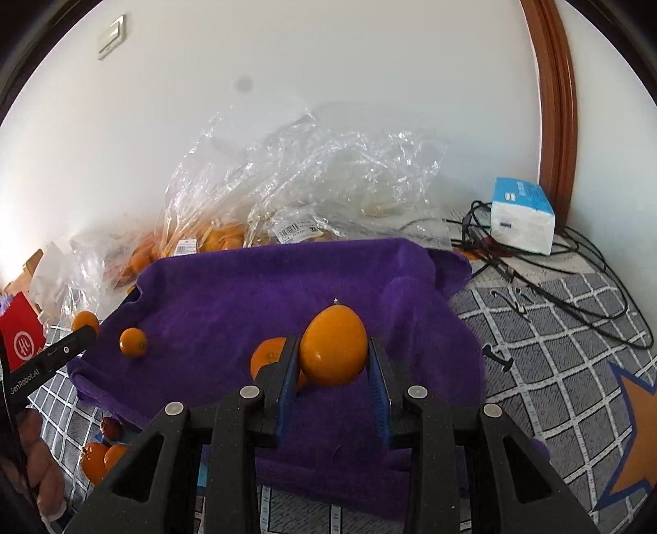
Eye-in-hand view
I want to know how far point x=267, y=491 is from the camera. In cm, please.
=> 10.9 centimetres
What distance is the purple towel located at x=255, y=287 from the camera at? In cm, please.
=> 26.4 centimetres
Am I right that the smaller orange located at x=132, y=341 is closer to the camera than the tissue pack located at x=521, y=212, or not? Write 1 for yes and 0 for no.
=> 1
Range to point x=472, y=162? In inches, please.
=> 13.5 inches
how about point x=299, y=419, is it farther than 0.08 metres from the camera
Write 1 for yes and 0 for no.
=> 1
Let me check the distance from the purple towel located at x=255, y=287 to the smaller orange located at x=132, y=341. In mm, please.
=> 148 millimetres
